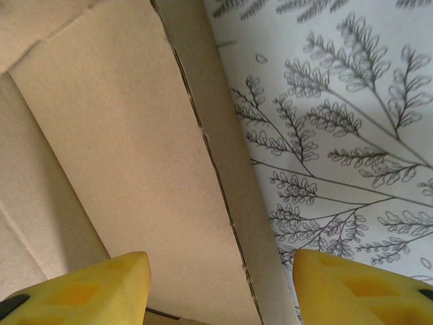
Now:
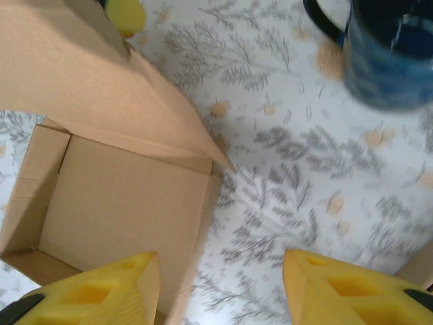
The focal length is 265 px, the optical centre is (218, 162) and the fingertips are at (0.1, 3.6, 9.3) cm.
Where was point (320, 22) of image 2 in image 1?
out of view
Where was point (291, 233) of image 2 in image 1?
[398, 196]
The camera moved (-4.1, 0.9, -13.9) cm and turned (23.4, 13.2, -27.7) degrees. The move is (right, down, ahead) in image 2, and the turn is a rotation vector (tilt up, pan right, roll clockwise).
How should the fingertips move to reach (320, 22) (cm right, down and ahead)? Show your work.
In image 1: out of view, so can't triangulate
Estimated depth ~ 20.4 cm
Right of the camera = (x - centre x) * depth / focal length = (320 - 218) * 20.4 / 265 = 7.9 cm
Down from the camera = (y - centre y) * depth / focal length = (22 - 162) * 20.4 / 265 = -10.8 cm
Offset = (right, down, depth) - fingertips = (7.9, -10.8, 20.4) - (0.1, 3.6, 9.3) = (7.8, -14.4, 11.1) cm
Would the fingertips close on that exact spot? no
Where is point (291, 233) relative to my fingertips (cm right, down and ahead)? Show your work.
In image 1: (398, 196)
Lens distortion: small
Without the rotation = (398, 196) rotated by (-23.4, -13.2, 27.7) degrees = (283, 382)
Shift in y = 382 - 233 = 149 px
Pixels from centre = 382 - 162 = 220 px
Depth = (focal length * move down - pixels from centre * move ahead) / shift = (265 * 0.9 - 220 * (-13.9)) / 149 = (238.5 - (-3058)) / 149 = 3296.5 / 149 = 22.1 cm
Right of the camera = (x - centre x) * depth / focal length = (291 - 218) * 22.1 / 265 = 6.1 cm
Down from the camera = (y - centre y) * depth / focal length = (233 - 162) * 22.1 / 265 = 5.9 cm
Offset = (right, down, depth) - fingertips = (6.1, 5.9, 22.1) - (0.1, 3.6, 9.3) = (6.0, 2.3, 12.8) cm
Would the fingertips close on that exact spot? no
